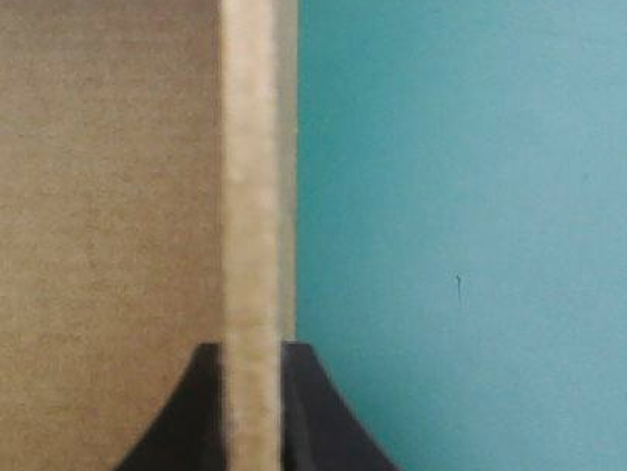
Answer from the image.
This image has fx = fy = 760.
**what depth is the spot at (465,363) at
Answer in centimetres. Answer in JSON.**
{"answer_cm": 40.1}

**What's the z-distance of the spot at (166,417) from the camera, in centimetres? Answer in JSON.**
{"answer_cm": 9.4}

**depth from camera for the spot at (582,236)
Answer in centimetres. Answer in JSON.**
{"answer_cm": 41.7}

**Can you tell how far the spot at (437,189) is from the camera, in centimetres? Answer in JSON.**
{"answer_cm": 43.9}

**Compare the spot at (222,392) with the spot at (603,285): which one is closer to the camera? Answer in JSON.**
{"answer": "spot at (222,392)"}

**For this image, determine the depth of the spot at (319,36). Answer in centimetres. Answer in JSON.**
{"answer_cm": 49.3}

**Could you tell me how far apart the spot at (437,189) and the spot at (603,285) really are, in centimetres? Answer in JSON.**
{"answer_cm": 9.7}

